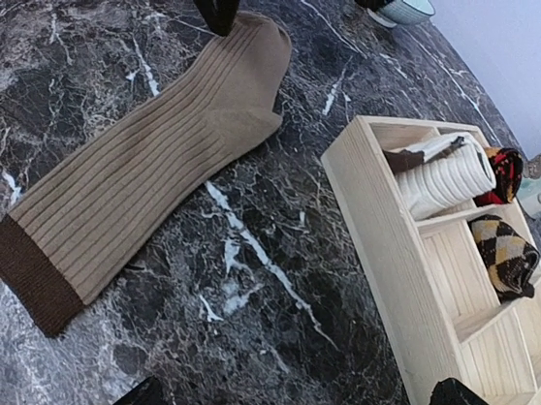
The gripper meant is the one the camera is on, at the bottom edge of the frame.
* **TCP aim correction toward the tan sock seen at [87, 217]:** left by 4.8 in, up by 1.0 in
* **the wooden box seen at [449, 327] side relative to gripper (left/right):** right
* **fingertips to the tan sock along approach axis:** 3.4 in
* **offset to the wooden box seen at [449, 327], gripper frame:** right by 3.2 in, down by 1.2 in, forward by 2.6 in
